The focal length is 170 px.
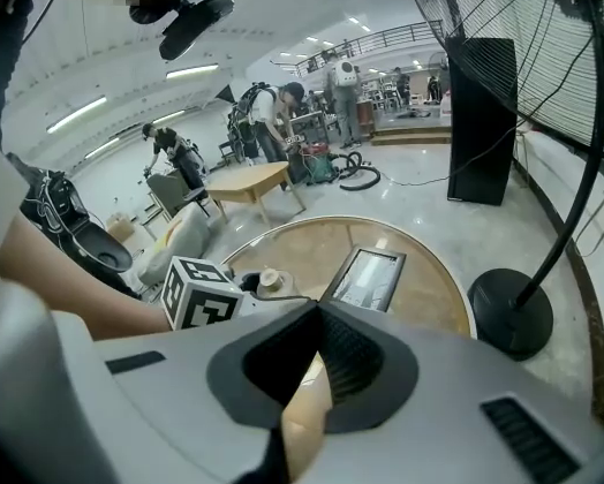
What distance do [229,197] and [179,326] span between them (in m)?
1.332

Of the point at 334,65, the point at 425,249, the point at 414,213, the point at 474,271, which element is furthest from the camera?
the point at 334,65

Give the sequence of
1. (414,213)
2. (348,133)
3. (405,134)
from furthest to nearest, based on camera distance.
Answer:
(348,133), (405,134), (414,213)

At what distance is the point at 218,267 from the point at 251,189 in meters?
1.011

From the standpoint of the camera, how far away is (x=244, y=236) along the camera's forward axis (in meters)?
1.584

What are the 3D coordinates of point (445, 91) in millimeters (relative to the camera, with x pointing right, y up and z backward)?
(2408, 2489, -1676)

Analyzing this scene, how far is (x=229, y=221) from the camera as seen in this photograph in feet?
6.469

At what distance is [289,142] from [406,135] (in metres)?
2.024

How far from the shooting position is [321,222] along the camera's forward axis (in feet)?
1.763

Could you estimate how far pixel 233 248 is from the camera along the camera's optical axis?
4.942 ft

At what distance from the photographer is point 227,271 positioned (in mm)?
249

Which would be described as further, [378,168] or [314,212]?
[378,168]

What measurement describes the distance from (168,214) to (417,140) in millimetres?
3766

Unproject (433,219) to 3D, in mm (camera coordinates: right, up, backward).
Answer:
(871, 127, -956)

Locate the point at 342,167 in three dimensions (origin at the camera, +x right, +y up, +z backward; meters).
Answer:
(0.526, 0.963, -2.075)

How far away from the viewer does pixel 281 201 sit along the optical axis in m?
1.924

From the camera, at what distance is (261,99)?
1.449 meters

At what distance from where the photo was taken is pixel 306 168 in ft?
6.339

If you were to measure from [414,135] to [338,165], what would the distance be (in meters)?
1.469

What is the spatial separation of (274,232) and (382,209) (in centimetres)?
98.1

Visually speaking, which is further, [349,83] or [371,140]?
[371,140]

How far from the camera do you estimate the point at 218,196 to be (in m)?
1.479

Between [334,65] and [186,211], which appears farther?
[334,65]
